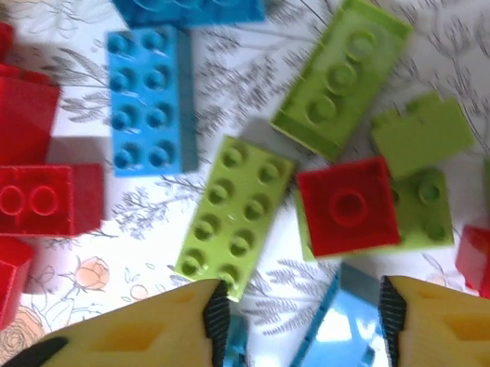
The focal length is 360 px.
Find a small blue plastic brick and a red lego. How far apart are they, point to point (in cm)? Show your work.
Small blue plastic brick: pixel (150, 60), depth ≈ 15.3 cm
Red lego: pixel (346, 197), depth ≈ 13.6 cm
Gap across the image ≈ 9.8 cm
Depth gap = 15.3 − 13.6 = 1.7 cm
Straight-line distance = √(gap across the image² + depth gap²) = √(9.8² + 1.7²) = 9.9 cm
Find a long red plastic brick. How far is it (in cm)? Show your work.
Position in the image: (46, 200)
Edge pixels: (52, 165), (52, 236)
Span in the image = 236 − 165 = 71 px
Real span ≈ 3.1 cm
Distance from the camera = focal length × real span ÷ span in the image = 360 × 3.1 ÷ 71 = 15.7 cm
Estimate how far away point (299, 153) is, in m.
0.165
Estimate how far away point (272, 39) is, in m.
0.165
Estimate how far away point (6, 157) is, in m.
0.160
